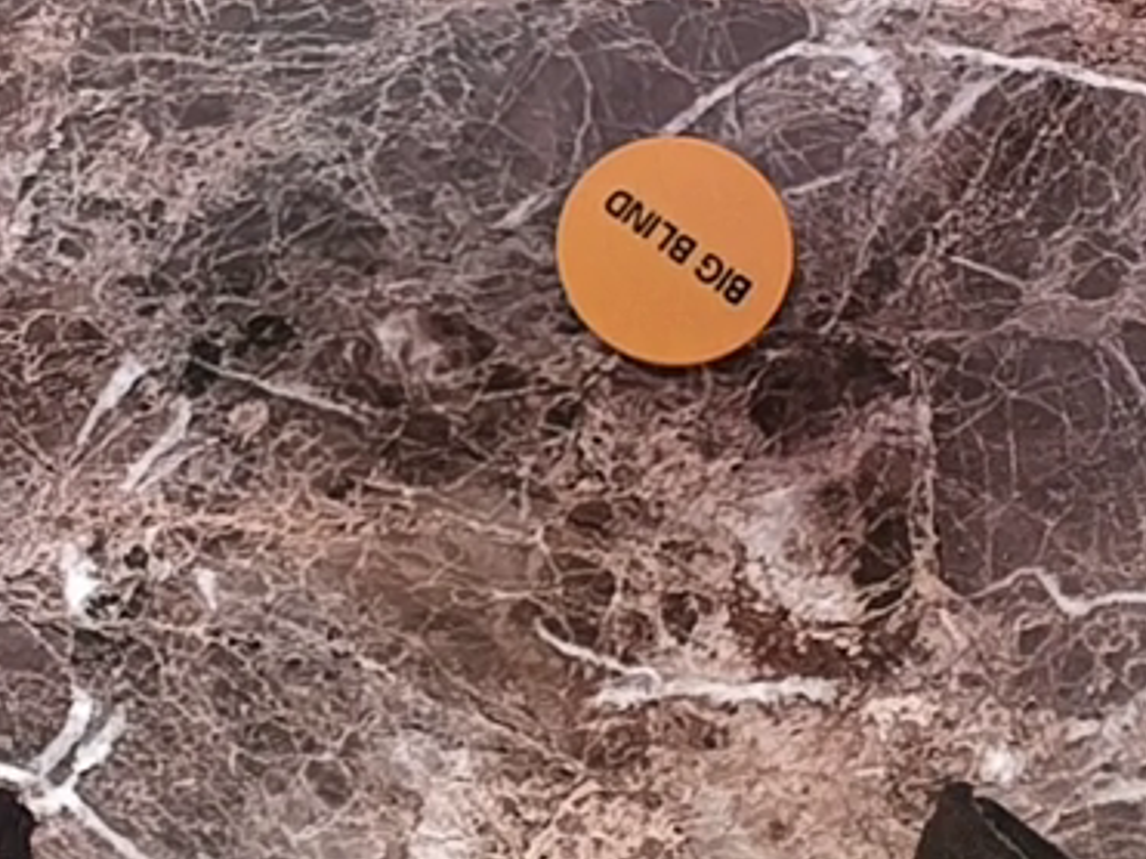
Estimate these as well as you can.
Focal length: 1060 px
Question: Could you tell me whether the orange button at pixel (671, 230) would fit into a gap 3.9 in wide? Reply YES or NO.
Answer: YES.

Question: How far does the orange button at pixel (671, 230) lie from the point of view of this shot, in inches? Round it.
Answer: 8 in.

